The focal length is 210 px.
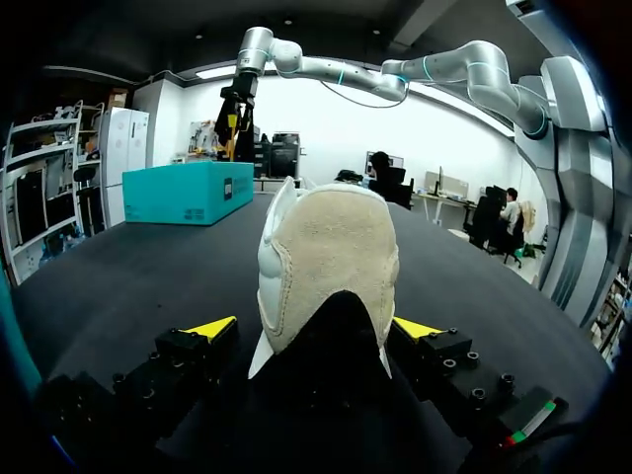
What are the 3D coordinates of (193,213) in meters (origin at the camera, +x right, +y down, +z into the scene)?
(-0.265, -0.062, 0.400)

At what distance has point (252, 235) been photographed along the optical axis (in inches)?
14.87

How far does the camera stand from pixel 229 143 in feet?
7.139

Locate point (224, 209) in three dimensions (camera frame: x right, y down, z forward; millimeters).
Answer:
(-224, -81, 484)

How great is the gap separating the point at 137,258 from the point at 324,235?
0.324 meters

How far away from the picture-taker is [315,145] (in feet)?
9.468

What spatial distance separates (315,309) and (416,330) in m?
0.055

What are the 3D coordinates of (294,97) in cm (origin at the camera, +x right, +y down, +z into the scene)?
(-29.8, -221.3, 262.3)

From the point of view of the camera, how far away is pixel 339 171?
3.022m

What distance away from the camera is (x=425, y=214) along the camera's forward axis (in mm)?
2975

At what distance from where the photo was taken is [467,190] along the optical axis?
3.035m

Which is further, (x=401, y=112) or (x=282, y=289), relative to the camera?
(x=401, y=112)

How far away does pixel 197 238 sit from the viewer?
1.117ft

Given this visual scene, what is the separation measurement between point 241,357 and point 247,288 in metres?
0.095

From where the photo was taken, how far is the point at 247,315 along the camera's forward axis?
0.174 metres

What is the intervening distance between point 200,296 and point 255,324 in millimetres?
72

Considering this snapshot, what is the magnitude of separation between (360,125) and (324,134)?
0.588 m

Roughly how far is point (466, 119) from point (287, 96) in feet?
10.625

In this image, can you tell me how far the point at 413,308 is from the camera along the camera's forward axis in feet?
0.651

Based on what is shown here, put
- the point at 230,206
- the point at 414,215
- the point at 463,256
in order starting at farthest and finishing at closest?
1. the point at 414,215
2. the point at 230,206
3. the point at 463,256

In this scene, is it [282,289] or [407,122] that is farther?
[407,122]

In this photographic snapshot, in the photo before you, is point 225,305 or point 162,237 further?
point 162,237

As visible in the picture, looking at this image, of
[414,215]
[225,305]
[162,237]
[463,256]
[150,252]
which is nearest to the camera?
[225,305]
